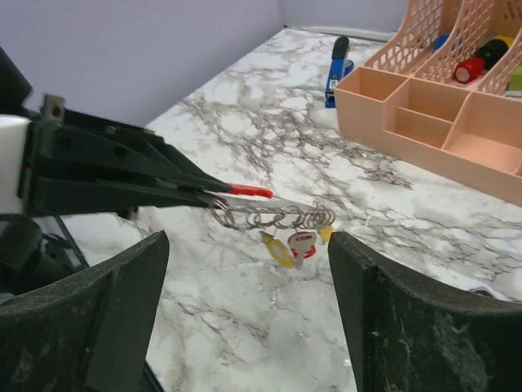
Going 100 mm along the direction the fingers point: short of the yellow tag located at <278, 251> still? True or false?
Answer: false
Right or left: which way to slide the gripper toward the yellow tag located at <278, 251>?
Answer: right
